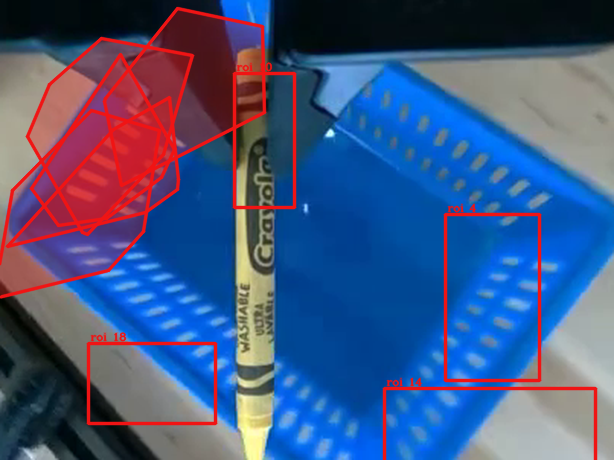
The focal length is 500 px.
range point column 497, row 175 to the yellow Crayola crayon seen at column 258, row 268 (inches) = 3.5
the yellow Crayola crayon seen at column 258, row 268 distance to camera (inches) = 3.9
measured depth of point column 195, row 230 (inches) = 8.0
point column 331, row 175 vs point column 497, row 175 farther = point column 331, row 175
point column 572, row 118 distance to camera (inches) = 7.6
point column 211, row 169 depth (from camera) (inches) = 8.0
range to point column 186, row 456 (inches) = 7.9
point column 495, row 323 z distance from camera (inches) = 6.1
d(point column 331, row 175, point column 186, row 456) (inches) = 5.1
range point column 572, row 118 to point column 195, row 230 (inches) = 6.0
